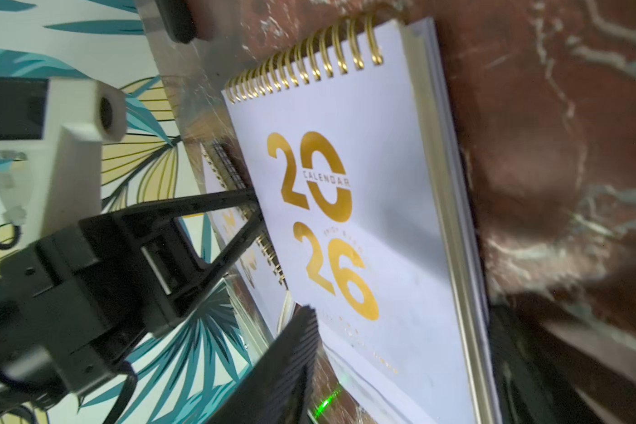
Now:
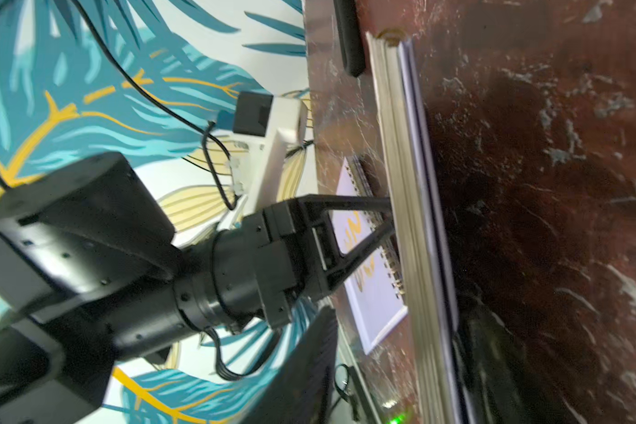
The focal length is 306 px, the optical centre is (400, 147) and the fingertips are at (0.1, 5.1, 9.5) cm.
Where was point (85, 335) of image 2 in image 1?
out of view
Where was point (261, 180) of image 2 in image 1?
[45, 199]
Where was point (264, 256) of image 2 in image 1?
[46, 306]
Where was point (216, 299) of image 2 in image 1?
out of view
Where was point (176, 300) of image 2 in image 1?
out of view
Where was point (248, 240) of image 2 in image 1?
[14, 290]
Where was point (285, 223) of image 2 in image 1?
[78, 253]
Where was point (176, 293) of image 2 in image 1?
out of view
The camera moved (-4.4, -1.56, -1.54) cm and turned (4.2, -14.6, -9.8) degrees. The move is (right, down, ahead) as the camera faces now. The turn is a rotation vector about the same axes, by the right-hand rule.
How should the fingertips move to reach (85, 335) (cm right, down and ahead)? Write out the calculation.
Match in image 1: out of view, so can't triangulate
Estimated depth ≈ 18.3 cm
Right of the camera ≈ -18.9 cm
Down from the camera ≈ 10.5 cm
From the fingertips = (right, down, depth) - fingertips = (-18.9, 10.5, 18.3) - (0.1, 5.1, 9.5) = (-19.0, 5.4, 8.8) cm
Would the fingertips close on that exact spot? no
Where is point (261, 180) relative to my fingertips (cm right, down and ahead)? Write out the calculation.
Match in image 1: (45, 199)
Lens distortion: small
Corrected for the turn = (45, 199) rotated by (-4.2, 14.6, 9.8) degrees = (182, 166)
Shift in x = 182 - 261 = -79 px
Pixels from centre = 182 - 400 = -218 px
Depth = (focal length × move right - pixels from centre × move ahead) / shift = (306 × (-4.4) - (-218) × (-1.54)) / (-79) = (-1346.4 - 335.72) / (-79) = -1682.12 / (-79) = 21.3 cm
Right of the camera ≈ -9.7 cm
Down from the camera ≈ 2.1 cm
From the fingertips = (right, down, depth) - fingertips = (-9.7, 2.1, 21.3) - (0.1, 5.1, 9.5) = (-9.8, -3.0, 11.8) cm
Would the fingertips close on that exact spot? no
